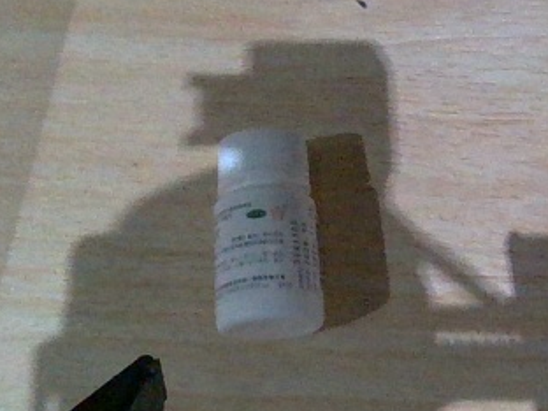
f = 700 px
Give the 3D distance separating the point at [297, 346] and the medicine bottle at [267, 234]. Tell me briefly.
I'd say 38 mm.
Let me know the depth of the medicine bottle at [267, 234]. Tell me briefly.
Roughly 191 mm from the viewpoint.
Camera-to-point at [297, 346] range? Tell me briefly.
Maybe 207 mm.
Measure how far the point at [90, 297] and the point at [462, 287] are from each other. Tell me briefly.
About 114 mm.
Q: distance between the point at [334, 403] and the point at [23, 404]? Tell me briefly.
Approximately 91 mm.
